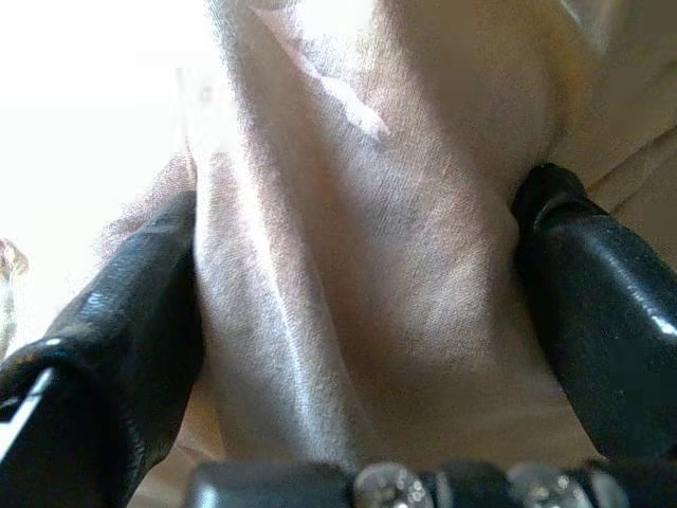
What's the z-distance of the spot at (353, 315) from the camera? Measure in cm. Answer in JSON.
Answer:
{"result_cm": 7.5}
11 centimetres — is the pillow near (371, 211) closer than that to the camera? Answer in JSON.
Answer:
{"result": true}
I need to know if the spot at (417, 386) is closer than 10 centimetres to the camera. Answer in JSON.
Answer:
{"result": true}
At what distance from the camera does the spot at (497, 286) appear? Measure in cm. Answer in JSON.
Answer:
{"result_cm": 7.5}
Judging from the image, how far is the pillow near (371, 211) from the spot at (502, 345)? Measure in cm. Answer in JSON.
Answer:
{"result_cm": 3.4}
